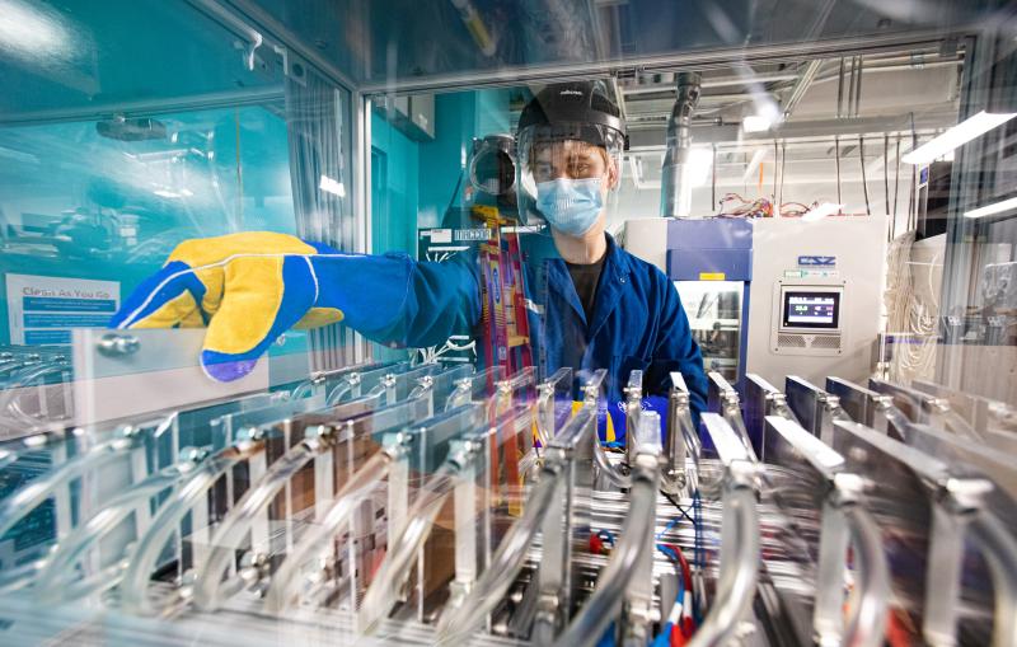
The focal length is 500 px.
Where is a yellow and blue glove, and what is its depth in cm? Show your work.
Location: (265, 295)
Opposite edges: (122, 305), (407, 282)
Size in pixels = sqrt((407 - 122)^2 + (305 - 282)^2) = 286 px
Actual size: about 35.2 cm
Depth = focal length * actual size / size in pixels = 500 * 35.2 / 286 = 61.5 cm
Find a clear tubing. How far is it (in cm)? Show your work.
Location: (279, 482)
Opposite edges: (195, 586), (423, 401)
Size in pixels = sqrt((423 - 195)^2 + (586 - 401)^2) = 294 px
Actual size: about 24.3 cm
Depth = focal length * actual size / size in pixels = 500 * 24.3 / 294 = 41.3 cm
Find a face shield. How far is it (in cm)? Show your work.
Location: (568, 174)
Opposite edges: (534, 224), (601, 125)
Size in pixels = sqrt((601 - 534)^2 + (224 - 125)^2) = 120 px
Actual size: about 22.5 cm
Depth = focal length * actual size / size in pixels = 500 * 22.5 / 120 = 93.8 cm
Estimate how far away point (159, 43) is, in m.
0.945
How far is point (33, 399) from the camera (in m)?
0.628
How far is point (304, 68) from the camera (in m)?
0.958
